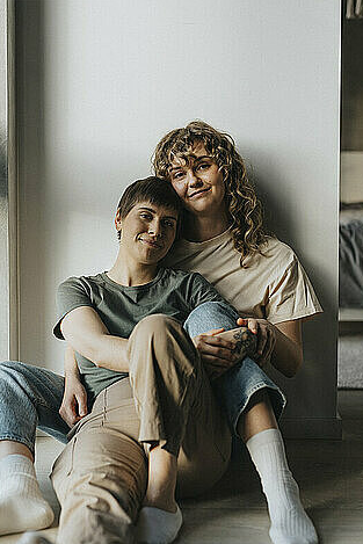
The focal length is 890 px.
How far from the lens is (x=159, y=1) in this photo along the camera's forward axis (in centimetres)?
253

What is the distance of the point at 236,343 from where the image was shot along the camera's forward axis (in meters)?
1.97

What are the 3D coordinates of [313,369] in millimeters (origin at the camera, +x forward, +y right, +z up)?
(2627, 391, -288)

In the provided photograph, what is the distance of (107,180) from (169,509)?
1102 millimetres

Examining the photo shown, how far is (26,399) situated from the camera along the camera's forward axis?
81.2 inches

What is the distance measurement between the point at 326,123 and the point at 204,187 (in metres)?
0.43

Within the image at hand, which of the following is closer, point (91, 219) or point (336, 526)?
point (336, 526)

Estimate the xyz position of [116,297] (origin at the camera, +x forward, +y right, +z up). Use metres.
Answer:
(2.25, -0.16, -0.06)

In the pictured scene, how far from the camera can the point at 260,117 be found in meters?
2.55

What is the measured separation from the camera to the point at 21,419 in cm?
201

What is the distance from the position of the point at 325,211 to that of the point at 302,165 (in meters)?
0.15

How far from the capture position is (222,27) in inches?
99.5

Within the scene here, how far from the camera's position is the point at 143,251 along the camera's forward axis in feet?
7.24

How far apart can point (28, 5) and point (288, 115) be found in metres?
0.81

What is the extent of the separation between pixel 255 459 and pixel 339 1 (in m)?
1.36

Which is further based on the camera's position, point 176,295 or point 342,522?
point 176,295

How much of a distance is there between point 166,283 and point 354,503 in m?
0.70

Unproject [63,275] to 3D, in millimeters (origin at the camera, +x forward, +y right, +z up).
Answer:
(2613, -349, -10)

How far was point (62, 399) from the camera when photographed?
7.30 feet

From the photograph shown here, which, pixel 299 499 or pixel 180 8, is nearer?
pixel 299 499

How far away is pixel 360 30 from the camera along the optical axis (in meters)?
5.99
